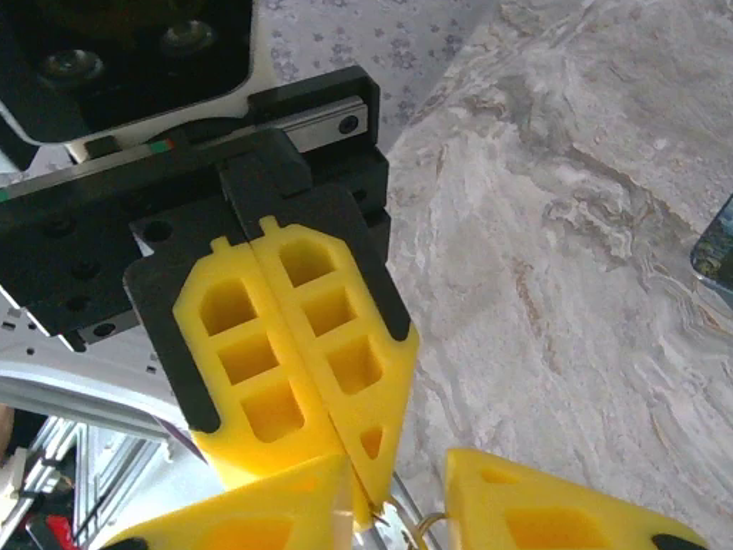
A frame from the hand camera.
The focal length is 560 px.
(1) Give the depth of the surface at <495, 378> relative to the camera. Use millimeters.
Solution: About 468 millimeters
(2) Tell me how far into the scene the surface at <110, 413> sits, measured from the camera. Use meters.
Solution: About 0.746 meters
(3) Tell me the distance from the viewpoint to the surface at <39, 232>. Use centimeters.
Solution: About 12.1 centimeters
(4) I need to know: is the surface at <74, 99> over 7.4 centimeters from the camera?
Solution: Yes
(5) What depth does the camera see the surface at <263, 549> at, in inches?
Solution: About 2.9 inches
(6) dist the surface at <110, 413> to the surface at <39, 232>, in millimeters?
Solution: About 706 millimeters
